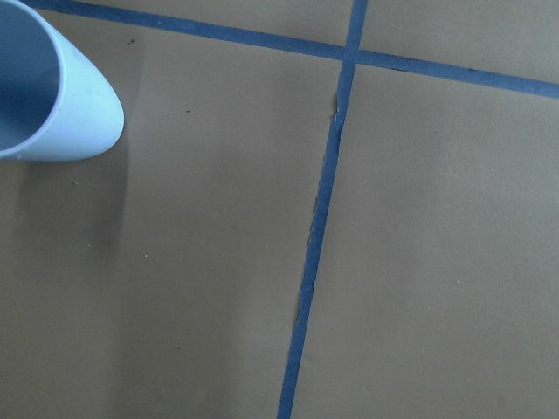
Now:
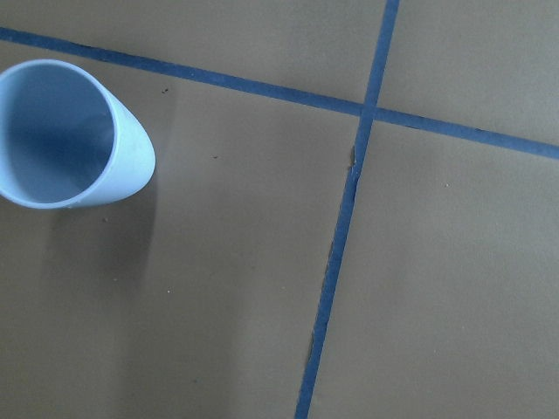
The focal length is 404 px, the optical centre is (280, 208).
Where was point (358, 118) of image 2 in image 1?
[340, 62]
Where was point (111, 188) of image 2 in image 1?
[66, 138]
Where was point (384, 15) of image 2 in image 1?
out of view
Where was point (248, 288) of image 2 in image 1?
[229, 249]
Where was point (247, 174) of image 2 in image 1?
[223, 127]
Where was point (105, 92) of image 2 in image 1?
[48, 28]
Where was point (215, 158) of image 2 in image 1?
[188, 112]
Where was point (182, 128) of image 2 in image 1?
[152, 81]
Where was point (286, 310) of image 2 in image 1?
[270, 270]
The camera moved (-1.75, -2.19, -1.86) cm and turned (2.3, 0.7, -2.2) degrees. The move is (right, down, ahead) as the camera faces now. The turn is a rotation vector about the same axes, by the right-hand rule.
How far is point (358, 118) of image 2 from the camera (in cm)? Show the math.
Same point in image 1: (340, 62)
Lens distortion: small
Corrected for the turn = (340, 62) rotated by (-2.3, -0.7, 2.2) degrees = (339, 83)
Shift in y = 83 - 118 = -35 px
Pixels from centre = 83 - 208 = -125 px
Depth = (focal length * move down - pixels from centre * move ahead) / shift = (404 * (-2.19) - (-125) * (-1.86)) / (-35) = (-884.76 - 232.5) / (-35) = -1117.26 / (-35) = 31.9 cm
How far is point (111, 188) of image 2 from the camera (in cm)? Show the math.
Same point in image 1: (66, 138)
Lens distortion: small
Corrected for the turn = (66, 138) rotated by (-2.3, -0.7, 2.2) degrees = (64, 146)
Shift in x = 64 - 111 = -47 px
Pixels from centre = 64 - 280 = -216 px
Depth = (focal length * move right - pixels from centre * move ahead) / shift = (404 * (-1.75) - (-216) * (-1.86)) / (-47) = (-707 - 401.76) / (-47) = -1108.76 / (-47) = 23.6 cm
